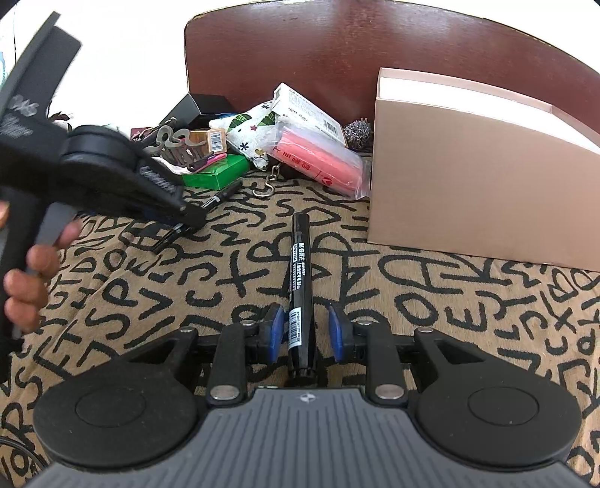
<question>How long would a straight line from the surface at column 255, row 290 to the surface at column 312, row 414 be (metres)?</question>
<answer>About 0.139 m.</answer>
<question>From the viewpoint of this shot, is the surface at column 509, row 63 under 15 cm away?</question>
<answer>no</answer>
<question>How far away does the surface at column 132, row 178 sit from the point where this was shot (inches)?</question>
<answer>Looks like 4.4 in.</answer>
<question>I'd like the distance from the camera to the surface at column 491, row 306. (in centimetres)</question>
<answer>Approximately 16.6 cm.</answer>
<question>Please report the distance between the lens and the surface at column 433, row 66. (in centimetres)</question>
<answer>That's 32.4 cm.</answer>
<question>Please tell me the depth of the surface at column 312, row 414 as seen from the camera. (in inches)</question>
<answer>Estimated at 2.0 in.</answer>
